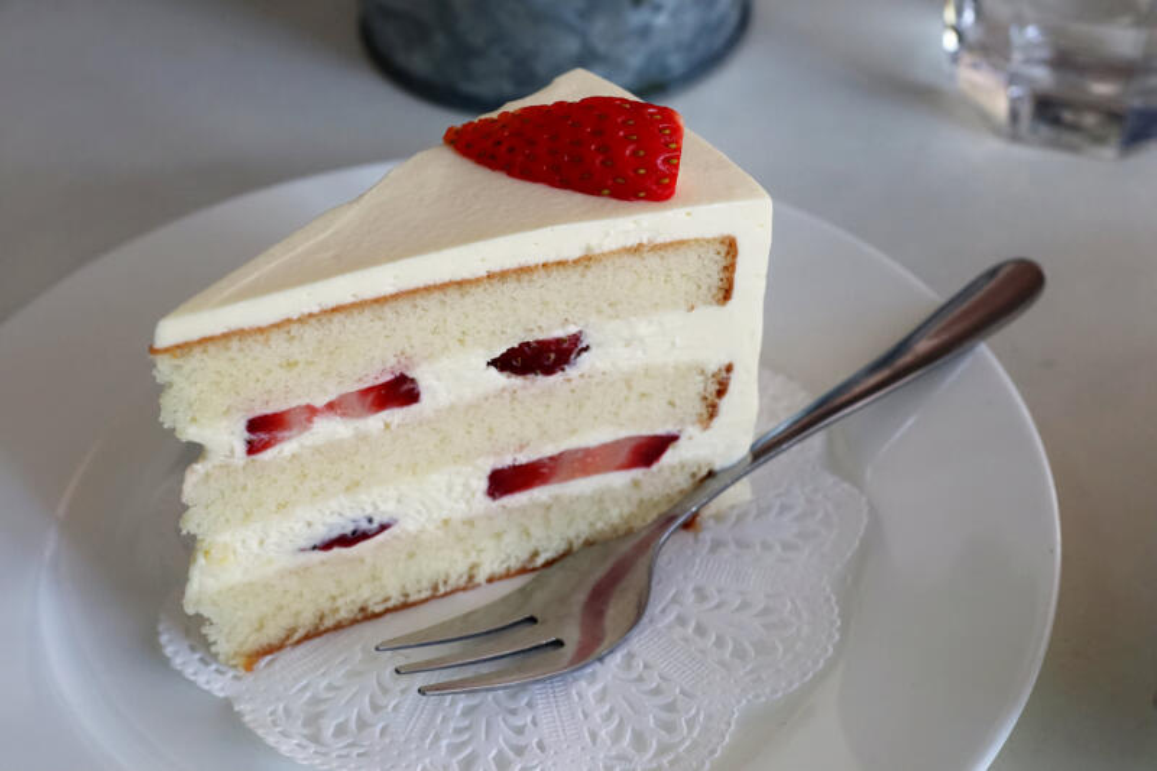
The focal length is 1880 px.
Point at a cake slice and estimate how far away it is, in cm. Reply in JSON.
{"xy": [464, 375], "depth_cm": 34.1}
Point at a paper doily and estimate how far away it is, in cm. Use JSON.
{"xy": [609, 706], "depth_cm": 32.3}
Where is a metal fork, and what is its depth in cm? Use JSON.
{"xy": [624, 566], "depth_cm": 34.8}
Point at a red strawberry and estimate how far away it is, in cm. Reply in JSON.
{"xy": [582, 146], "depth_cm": 33.2}
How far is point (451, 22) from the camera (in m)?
0.430
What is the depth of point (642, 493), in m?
0.365
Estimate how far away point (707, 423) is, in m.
0.359
